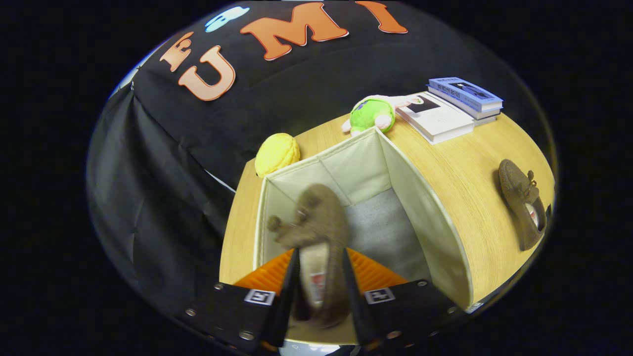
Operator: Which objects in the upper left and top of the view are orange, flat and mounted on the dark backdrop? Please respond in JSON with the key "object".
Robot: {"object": "letters"}
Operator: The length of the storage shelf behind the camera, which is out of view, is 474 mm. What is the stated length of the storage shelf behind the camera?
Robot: The stated length of the storage shelf is 474 mm.
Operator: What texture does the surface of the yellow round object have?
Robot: Ridged
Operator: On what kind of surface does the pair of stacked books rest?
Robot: A light wooden tabletop
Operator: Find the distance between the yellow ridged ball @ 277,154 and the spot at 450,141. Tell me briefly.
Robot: About 49.5 centimetres apart.
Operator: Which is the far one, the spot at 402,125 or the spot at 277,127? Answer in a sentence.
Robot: The spot at 277,127 is further away.
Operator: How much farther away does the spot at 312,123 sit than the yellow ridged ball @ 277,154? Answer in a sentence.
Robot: That's about 24.5 centimetres.
